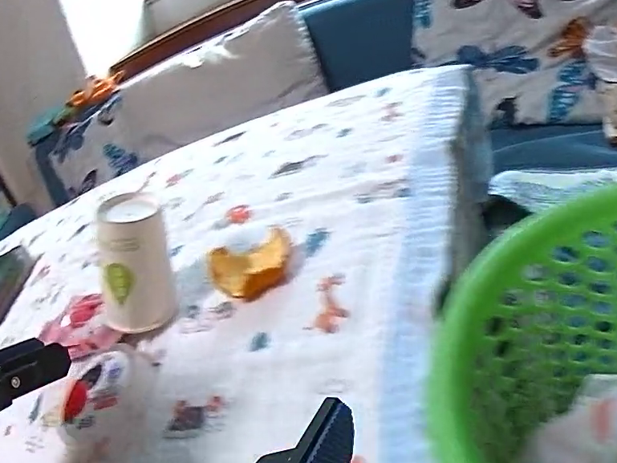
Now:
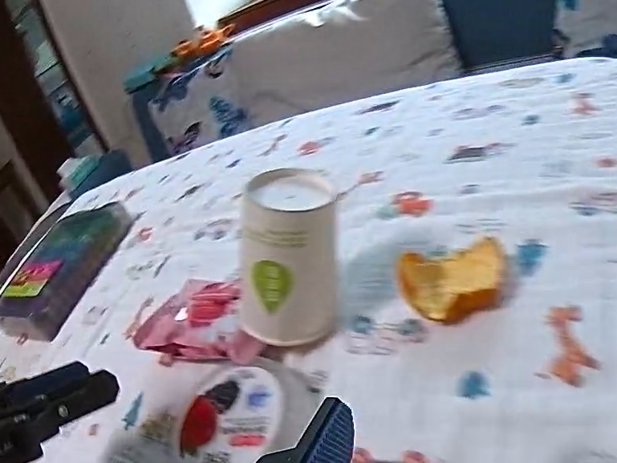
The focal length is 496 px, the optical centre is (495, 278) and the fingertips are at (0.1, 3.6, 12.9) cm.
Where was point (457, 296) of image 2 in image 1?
[249, 276]
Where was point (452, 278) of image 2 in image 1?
[255, 265]
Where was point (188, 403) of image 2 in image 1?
[70, 388]
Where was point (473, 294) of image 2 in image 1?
[262, 273]
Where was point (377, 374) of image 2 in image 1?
[198, 345]
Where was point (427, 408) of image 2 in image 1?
[227, 363]
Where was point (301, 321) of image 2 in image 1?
[145, 311]
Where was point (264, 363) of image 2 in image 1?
[121, 347]
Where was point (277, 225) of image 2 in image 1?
[117, 234]
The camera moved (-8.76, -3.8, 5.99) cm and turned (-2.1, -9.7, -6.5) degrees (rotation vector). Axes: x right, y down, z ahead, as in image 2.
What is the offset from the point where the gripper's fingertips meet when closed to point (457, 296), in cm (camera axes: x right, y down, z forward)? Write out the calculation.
Match in image 1: (249, 276)
Lens distortion: too large to triangulate
Estimated depth ≈ 26.5 cm
Right of the camera = (x − centre x) × depth ÷ focal length = (457 − 495) × 26.5 ÷ 496 = -2.0 cm
Down from the camera = (y − centre y) × depth ÷ focal length = (296 − 278) × 26.5 ÷ 496 = 1.0 cm
From the fingertips = (right, down, depth) − fingertips = (-2.0, 1.0, 26.5) − (0.1, 3.6, 12.9) = (-2.1, -2.6, 13.6) cm
Between the fingers? no
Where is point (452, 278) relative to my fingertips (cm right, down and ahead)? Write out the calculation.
Match in image 1: (255, 265)
Lens distortion: too large to triangulate
Estimated depth ≈ 28.1 cm
Right of the camera = (x − centre x) × depth ÷ focal length = (452 − 495) × 28.1 ÷ 496 = -2.4 cm
Down from the camera = (y − centre y) × depth ÷ focal length = (278 − 278) × 28.1 ÷ 496 = 0.0 cm
From the fingertips = (right, down, depth) − fingertips = (-2.4, 0.0, 28.1) − (0.1, 3.6, 12.9) = (-2.5, -3.6, 15.2) cm
Between the fingers? no
